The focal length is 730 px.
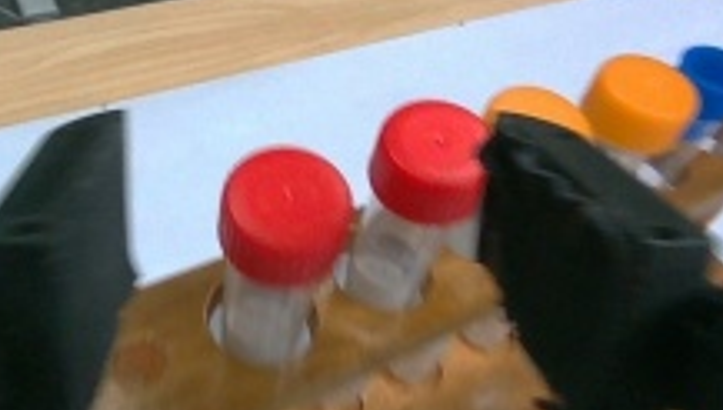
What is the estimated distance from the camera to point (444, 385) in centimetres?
23.3

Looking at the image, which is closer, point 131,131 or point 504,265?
point 504,265

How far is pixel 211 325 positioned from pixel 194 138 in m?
0.17

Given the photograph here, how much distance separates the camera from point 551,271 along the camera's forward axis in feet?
0.29

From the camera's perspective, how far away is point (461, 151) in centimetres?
12.8

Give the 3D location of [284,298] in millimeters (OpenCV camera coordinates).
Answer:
(-13, 16, 124)

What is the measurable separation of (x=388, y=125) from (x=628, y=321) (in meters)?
0.06

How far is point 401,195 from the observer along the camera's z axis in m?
0.13

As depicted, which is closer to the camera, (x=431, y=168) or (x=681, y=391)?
(x=681, y=391)

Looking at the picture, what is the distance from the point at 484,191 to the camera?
0.11 m

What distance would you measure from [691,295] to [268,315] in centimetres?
7.0

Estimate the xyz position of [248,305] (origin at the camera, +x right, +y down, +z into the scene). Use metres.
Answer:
(-0.020, 0.017, 0.126)

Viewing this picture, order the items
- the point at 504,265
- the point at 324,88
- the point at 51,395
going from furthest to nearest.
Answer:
the point at 324,88 > the point at 504,265 > the point at 51,395

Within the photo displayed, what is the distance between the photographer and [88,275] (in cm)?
7.8

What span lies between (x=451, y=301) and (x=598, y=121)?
0.05 meters

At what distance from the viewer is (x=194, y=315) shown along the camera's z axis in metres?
0.15

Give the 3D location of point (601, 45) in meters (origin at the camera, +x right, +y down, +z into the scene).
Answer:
(0.128, -0.088, 0.414)

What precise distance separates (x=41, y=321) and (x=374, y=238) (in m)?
0.08

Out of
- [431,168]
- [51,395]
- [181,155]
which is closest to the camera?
[51,395]

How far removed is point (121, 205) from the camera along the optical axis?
3.61 inches

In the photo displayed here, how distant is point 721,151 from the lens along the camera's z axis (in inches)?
8.75

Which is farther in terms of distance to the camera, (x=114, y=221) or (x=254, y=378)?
(x=254, y=378)

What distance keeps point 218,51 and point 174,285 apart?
0.25 metres
